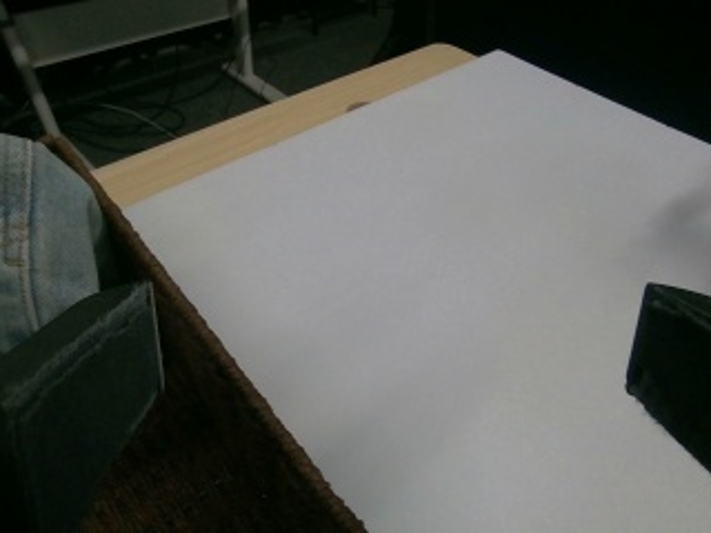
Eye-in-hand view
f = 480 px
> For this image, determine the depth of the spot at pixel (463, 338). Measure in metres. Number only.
0.353
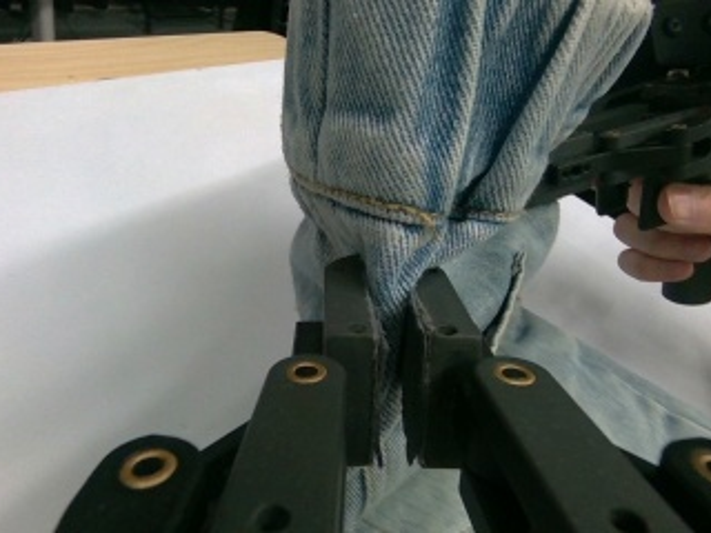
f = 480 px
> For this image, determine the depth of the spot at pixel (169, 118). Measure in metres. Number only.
0.302
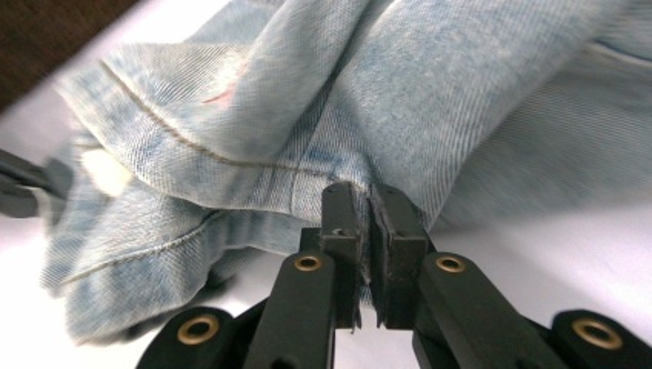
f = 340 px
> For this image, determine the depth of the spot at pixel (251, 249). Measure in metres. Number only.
0.170
